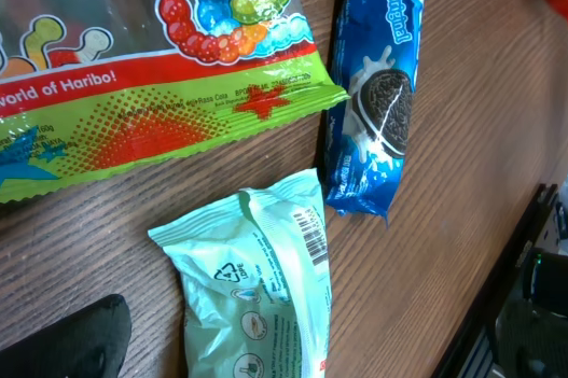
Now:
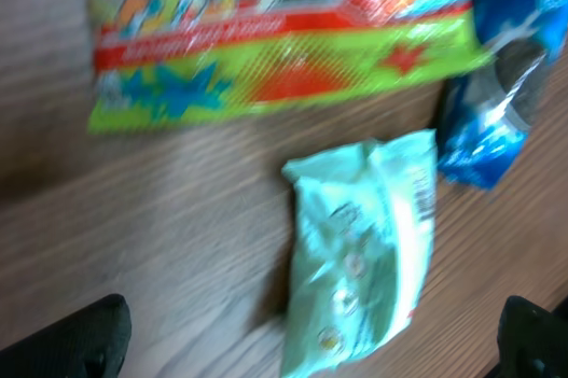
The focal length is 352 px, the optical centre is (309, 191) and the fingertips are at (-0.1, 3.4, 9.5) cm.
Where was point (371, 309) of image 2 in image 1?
[278, 371]
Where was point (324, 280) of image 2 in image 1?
[223, 349]
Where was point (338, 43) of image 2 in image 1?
[186, 92]
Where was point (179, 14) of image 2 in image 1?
out of view
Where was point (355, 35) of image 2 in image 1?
[202, 81]
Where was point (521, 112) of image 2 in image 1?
[392, 140]
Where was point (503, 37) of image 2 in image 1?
[367, 70]
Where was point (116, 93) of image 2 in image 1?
out of view
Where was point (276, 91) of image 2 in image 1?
[123, 150]
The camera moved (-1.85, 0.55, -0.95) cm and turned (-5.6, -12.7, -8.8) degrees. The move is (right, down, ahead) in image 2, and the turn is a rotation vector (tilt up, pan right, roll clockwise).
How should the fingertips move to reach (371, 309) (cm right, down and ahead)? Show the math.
Same point in image 1: (278, 371)
Lens distortion: small
With the camera's turn undone = (278, 371) rotated by (5.6, 12.7, 8.8) degrees = (332, 329)
Shift in x = 332 - 371 = -39 px
Pixels from centre = 332 - 309 = 23 px
Depth = (focal length * move right - pixels from centre * move ahead) / shift = (352 * (-1.85) - 23 * (-0.95)) / (-39) = (-651.2 - (-21.85)) / (-39) = -629.35 / (-39) = 16.1 cm
Right of the camera = (x - centre x) * depth / focal length = (371 - 309) * 16.1 / 352 = 2.8 cm
Down from the camera = (y - centre y) * depth / focal length = (309 - 191) * 16.1 / 352 = 5.4 cm
From the fingertips = (right, down, depth) - fingertips = (2.8, 5.4, 16.1) - (-0.1, 3.4, 9.5) = (2.9, 2.0, 6.6) cm
Between the fingers? no
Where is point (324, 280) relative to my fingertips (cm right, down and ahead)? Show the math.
Same point in image 1: (223, 349)
Lens distortion: small
With the camera's turn undone = (223, 349) rotated by (5.6, 12.7, 8.8) degrees = (285, 297)
Shift in x = 285 - 324 = -39 px
Pixels from centre = 285 - 309 = -24 px
Depth = (focal length * move right - pixels from centre * move ahead) / shift = (352 * (-1.85) - (-24) * (-0.95)) / (-39) = (-651.2 - 22.8) / (-39) = -674 / (-39) = 17.3 cm
Right of the camera = (x - centre x) * depth / focal length = (324 - 309) * 17.3 / 352 = 0.7 cm
Down from the camera = (y - centre y) * depth / focal length = (280 - 191) * 17.3 / 352 = 4.4 cm
From the fingertips = (right, down, depth) - fingertips = (0.7, 4.4, 17.3) - (-0.1, 3.4, 9.5) = (0.8, 1.0, 7.8) cm
Between the fingers? no
